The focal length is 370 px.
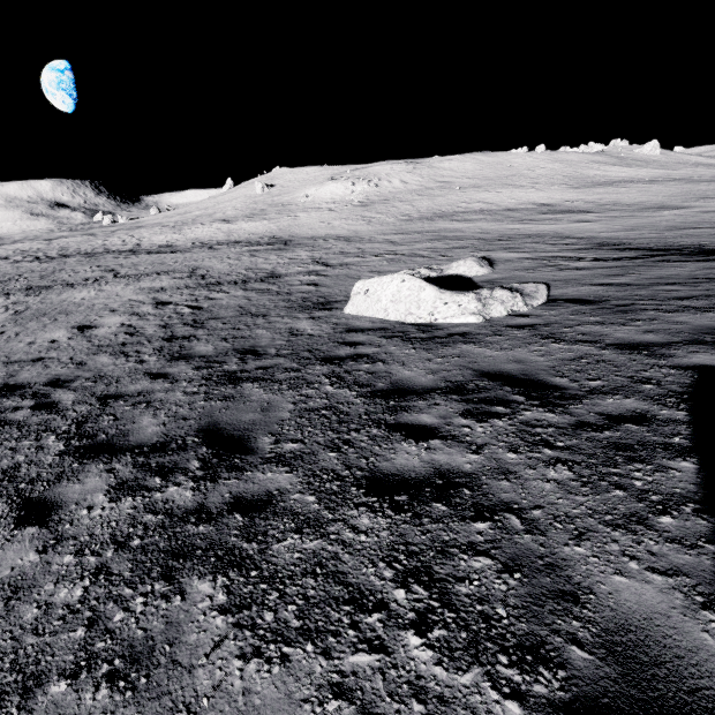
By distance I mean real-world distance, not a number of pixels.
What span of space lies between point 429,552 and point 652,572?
1.39 metres

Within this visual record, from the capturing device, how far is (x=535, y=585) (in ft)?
7.76

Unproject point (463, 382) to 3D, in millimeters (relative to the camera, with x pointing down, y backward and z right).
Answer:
(371, -5559, 1586)

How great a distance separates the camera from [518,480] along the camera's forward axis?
132 inches

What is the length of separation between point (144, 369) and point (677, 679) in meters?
9.08

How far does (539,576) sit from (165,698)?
2326 millimetres

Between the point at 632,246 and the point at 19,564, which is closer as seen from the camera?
the point at 19,564

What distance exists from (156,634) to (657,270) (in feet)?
51.1

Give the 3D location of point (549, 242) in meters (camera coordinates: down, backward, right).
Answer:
(-6.60, -21.31, 11.03)

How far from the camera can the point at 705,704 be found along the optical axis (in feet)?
5.61

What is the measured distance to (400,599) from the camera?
2.39 meters

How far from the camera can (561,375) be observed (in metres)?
5.38

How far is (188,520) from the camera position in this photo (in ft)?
11.1

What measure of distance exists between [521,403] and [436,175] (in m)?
61.7

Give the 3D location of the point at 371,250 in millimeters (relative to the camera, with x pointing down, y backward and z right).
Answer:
(-6948, -24064, 934)

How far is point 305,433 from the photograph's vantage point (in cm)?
467

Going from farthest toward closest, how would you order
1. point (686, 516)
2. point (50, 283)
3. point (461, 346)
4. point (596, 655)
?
point (50, 283)
point (461, 346)
point (686, 516)
point (596, 655)

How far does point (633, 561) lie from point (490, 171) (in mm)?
66220

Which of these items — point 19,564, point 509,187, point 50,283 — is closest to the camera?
point 19,564

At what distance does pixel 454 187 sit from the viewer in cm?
5198

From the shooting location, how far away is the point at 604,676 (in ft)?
6.10

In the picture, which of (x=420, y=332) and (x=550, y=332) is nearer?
(x=550, y=332)
